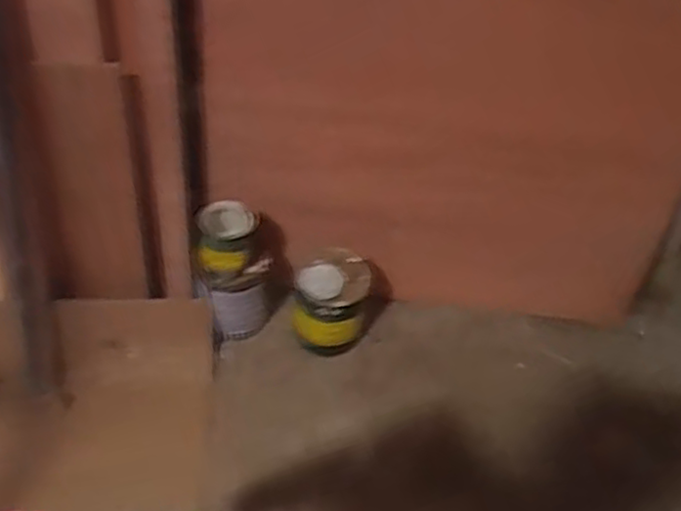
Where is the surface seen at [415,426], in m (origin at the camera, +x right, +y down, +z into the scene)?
(0.166, 0.379, 1.586)

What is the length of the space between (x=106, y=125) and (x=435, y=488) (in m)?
0.993

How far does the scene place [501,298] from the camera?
5.915 ft

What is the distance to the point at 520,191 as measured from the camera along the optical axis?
167.9 cm

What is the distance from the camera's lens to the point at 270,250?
4.984ft

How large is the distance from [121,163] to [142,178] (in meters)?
0.050

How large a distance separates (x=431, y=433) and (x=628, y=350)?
1.778 feet

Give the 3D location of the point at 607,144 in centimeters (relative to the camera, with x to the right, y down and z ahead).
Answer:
(57.0, -23.5, 158.2)

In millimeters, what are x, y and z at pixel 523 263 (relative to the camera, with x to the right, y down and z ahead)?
(441, 21, 1764)

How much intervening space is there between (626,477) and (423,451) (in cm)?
45.0

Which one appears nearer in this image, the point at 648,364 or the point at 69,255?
the point at 69,255

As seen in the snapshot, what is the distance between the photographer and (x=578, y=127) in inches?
62.02

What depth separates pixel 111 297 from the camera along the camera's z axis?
154.5 cm

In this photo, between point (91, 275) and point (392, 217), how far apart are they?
0.694 meters

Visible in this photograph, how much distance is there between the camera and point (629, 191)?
1637mm

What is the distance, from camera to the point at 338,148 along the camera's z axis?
1.654 metres

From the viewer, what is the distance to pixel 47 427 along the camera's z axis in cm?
157.1

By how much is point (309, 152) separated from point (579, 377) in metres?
0.814

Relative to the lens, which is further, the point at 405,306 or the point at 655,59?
the point at 405,306

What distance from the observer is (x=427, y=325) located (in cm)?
171.8

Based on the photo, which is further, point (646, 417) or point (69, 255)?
point (646, 417)
